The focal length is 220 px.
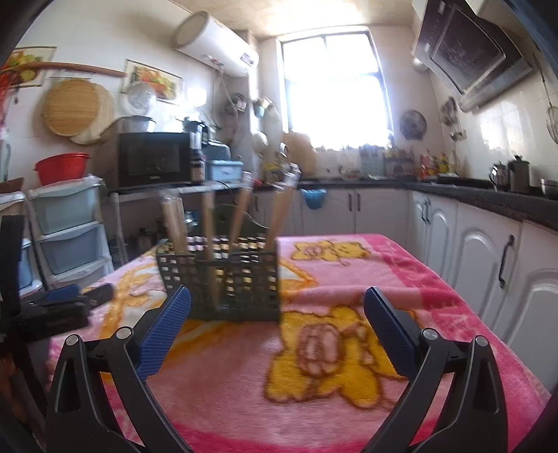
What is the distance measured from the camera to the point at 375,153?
1814mm

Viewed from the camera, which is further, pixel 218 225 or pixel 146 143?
pixel 146 143

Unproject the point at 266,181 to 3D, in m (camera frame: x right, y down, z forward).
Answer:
(-0.102, -0.497, 2.178)

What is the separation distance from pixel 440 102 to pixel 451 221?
5.405 feet

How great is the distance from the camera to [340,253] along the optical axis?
540mm

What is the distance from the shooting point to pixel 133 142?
0.740m

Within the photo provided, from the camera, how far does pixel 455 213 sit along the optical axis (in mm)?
585

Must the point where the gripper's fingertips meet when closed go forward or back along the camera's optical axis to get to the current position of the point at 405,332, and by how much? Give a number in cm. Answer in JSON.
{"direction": "back", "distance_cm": 6.3}

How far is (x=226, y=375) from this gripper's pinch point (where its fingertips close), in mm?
143

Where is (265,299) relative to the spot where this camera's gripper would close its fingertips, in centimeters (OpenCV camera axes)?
(-1.7, 5.8, 14.8)

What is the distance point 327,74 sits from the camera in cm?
189.4

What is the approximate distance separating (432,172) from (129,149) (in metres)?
2.008

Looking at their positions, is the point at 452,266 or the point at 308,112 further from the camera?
the point at 308,112

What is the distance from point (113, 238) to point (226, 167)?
0.955m

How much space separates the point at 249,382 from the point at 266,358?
0.134ft

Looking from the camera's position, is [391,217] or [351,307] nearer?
[351,307]

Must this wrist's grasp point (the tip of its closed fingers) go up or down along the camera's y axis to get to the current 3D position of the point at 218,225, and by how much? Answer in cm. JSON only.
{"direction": "up", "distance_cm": 4.3}

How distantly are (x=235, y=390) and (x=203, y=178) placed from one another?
124.2cm

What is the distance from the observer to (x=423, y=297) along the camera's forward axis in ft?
0.889

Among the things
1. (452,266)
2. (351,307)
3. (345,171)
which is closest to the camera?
(351,307)

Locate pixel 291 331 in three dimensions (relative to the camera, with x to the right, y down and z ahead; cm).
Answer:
(1.9, 13.5, 26.0)

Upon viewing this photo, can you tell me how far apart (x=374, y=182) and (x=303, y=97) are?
4.474 feet

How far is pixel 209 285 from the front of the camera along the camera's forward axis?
276mm

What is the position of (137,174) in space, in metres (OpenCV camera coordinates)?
(-0.621, -0.243, 0.784)

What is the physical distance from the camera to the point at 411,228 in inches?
50.00

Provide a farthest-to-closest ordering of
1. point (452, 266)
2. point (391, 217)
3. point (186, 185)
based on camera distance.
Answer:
1. point (391, 217)
2. point (186, 185)
3. point (452, 266)

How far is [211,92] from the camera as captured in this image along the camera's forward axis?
1668 millimetres
